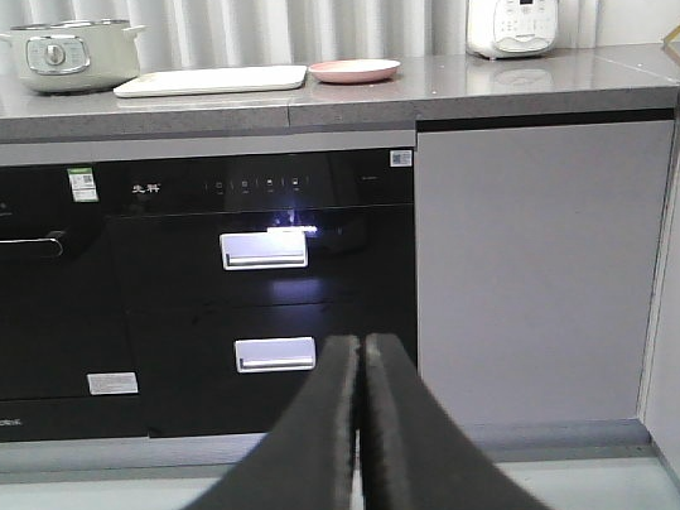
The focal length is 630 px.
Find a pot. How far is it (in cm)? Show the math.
Location: (78, 54)
Endpoints: (70, 22), (75, 90)
Apparent size = √((75 - 70)² + (90 - 22)²) = 68 px
True size ≈ 13.1 cm
Depth = focal length × true size / apparent size = 630 × 13.1 / 68 = 121.4 cm
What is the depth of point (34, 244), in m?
1.169
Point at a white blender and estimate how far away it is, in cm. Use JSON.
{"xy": [512, 1], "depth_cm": 142.8}
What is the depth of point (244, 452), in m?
1.404
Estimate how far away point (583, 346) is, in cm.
129.0
